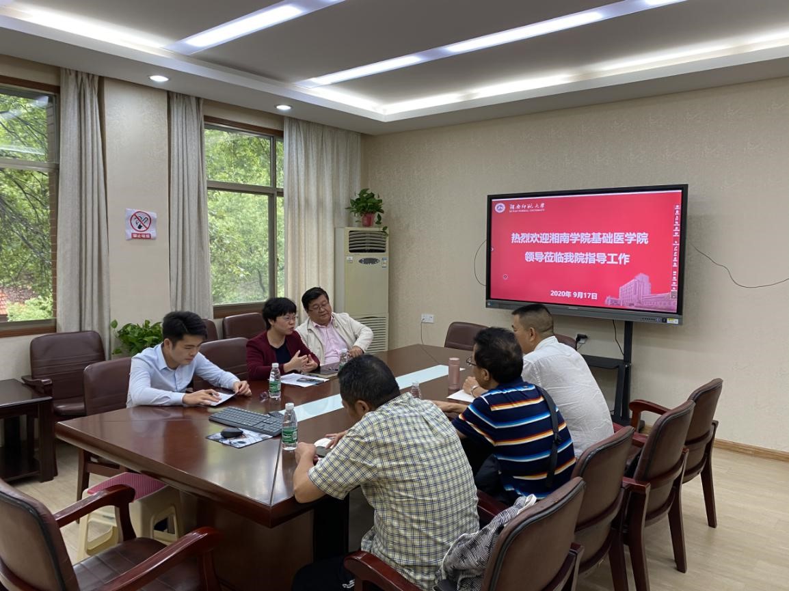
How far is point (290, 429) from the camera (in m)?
2.19
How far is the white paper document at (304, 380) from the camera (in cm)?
330.1
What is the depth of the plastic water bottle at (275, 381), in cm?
292.0
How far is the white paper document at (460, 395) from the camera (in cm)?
297.4
